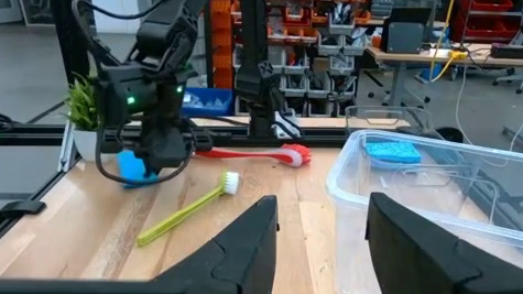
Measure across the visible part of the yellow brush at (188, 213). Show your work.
Physical size: about 18.0 cm
Edge pixels: (145, 245), (238, 177)
Apparent size = sqrt((238 - 145)^2 + (245 - 177)^2) = 115 px
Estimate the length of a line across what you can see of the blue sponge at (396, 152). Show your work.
Physical size: about 6.9 cm
Edge pixels: (367, 152), (418, 152)
Apparent size = 418 - 367 = 51 px
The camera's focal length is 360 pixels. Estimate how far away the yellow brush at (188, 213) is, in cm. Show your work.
Depth = focal length * physical size / apparent size = 360 * 18.0 / 115 = 56.3 cm
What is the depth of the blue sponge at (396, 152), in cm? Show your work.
Depth = focal length * physical size / apparent size = 360 * 6.9 / 51 = 48.7 cm
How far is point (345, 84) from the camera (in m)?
2.420
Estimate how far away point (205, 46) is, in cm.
267.3
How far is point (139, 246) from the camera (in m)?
0.480
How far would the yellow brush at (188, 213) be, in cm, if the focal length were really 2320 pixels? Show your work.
Depth = focal length * physical size / apparent size = 2320 * 18.0 / 115 = 363.1 cm
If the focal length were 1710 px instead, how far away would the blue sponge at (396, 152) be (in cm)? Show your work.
Depth = focal length * physical size / apparent size = 1710 * 6.9 / 51 = 231.4 cm
